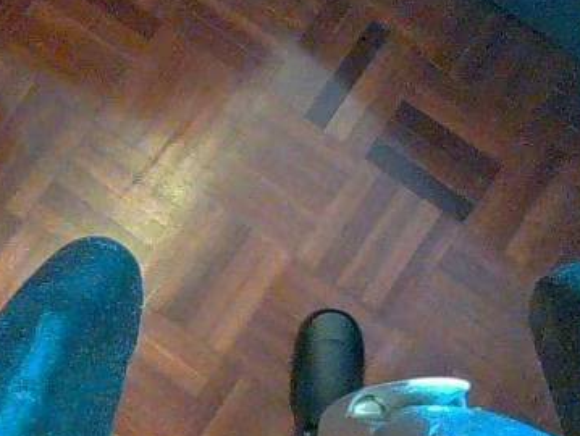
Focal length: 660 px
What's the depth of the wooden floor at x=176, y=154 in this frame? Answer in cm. Depth: 67.5 centimeters.
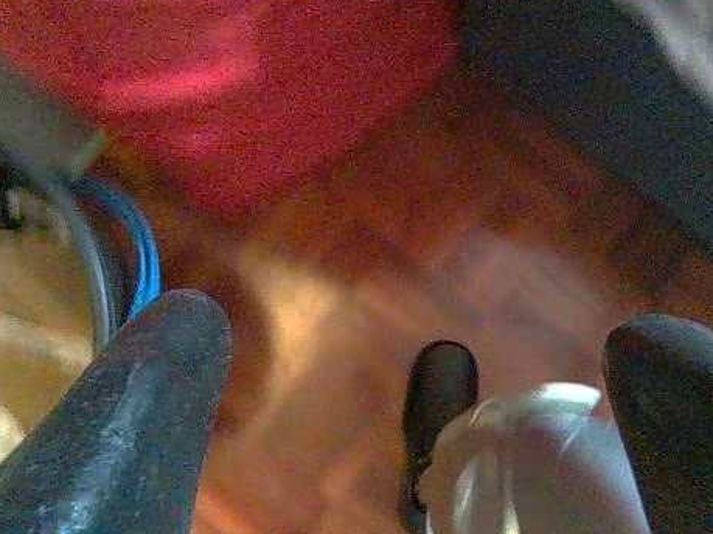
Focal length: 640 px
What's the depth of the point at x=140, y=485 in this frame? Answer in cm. Depth: 6.3 centimeters.
